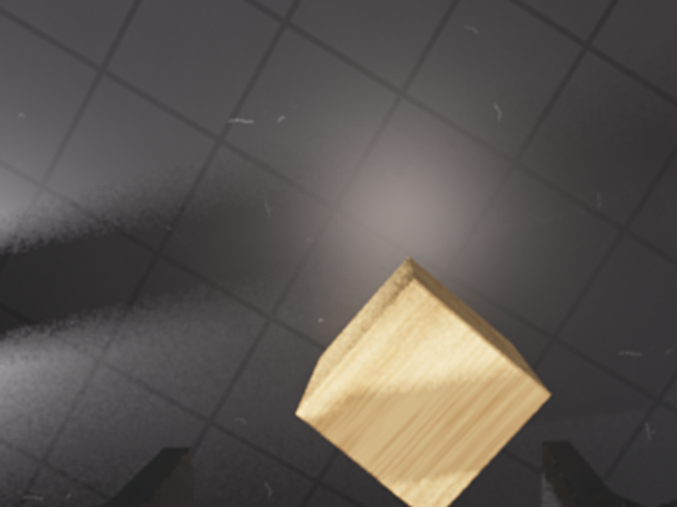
lens-to-point at 67,400 distance - 0.222 m
the point at 79,104 or the block at 421,391 in front - The block at 421,391
the point at 156,448 camera distance - 0.221 m
far object the point at 660,171 vs the point at 129,444 - The point at 129,444
point-to-point distance the block at 421,391–the point at 250,486 - 0.105 m
